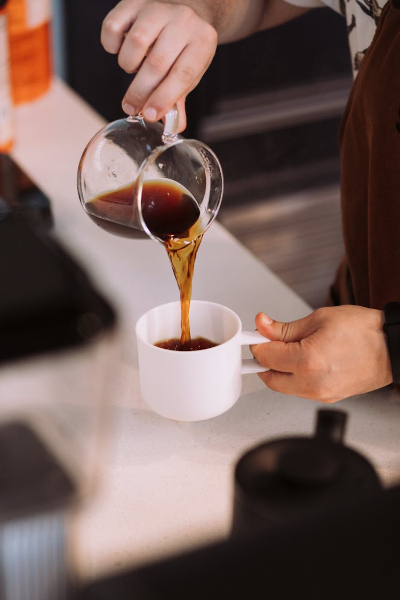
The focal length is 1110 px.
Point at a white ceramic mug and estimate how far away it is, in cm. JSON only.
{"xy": [193, 368], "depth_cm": 84.9}
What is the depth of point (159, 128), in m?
0.94
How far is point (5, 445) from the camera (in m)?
0.87
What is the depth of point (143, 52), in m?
0.95
